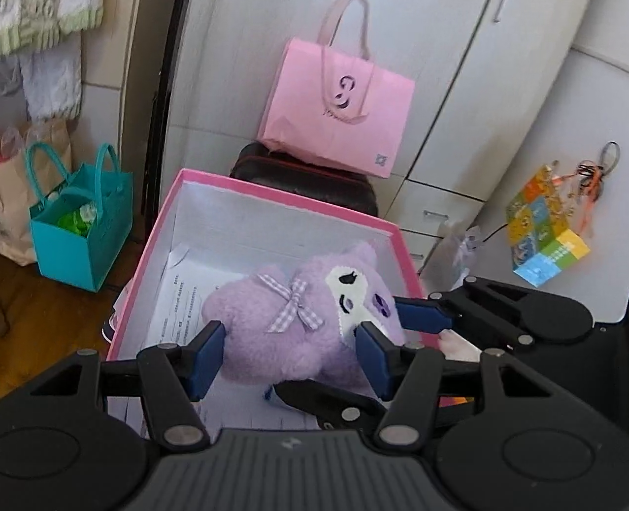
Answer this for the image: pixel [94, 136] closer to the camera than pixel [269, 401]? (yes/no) No.
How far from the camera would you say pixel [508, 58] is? Around 832 millimetres.
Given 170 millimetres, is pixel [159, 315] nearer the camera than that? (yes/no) No.
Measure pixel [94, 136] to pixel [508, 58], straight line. Around 1269 millimetres.
